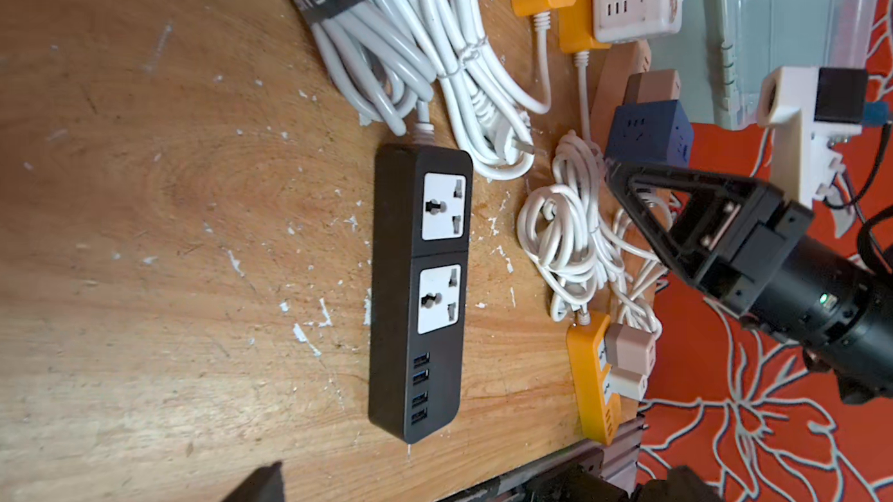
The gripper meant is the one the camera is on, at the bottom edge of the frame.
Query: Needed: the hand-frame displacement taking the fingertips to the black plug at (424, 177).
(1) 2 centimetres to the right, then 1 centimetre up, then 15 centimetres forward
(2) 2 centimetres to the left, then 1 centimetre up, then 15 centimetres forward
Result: (2) 2 centimetres to the left, then 1 centimetre up, then 15 centimetres forward
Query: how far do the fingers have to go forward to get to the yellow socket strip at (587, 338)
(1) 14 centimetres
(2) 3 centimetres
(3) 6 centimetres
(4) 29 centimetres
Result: (4) 29 centimetres
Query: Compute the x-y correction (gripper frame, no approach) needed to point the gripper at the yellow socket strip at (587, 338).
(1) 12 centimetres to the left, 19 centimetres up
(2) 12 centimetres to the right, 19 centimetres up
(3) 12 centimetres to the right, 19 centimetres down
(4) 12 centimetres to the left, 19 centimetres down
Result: (3) 12 centimetres to the right, 19 centimetres down
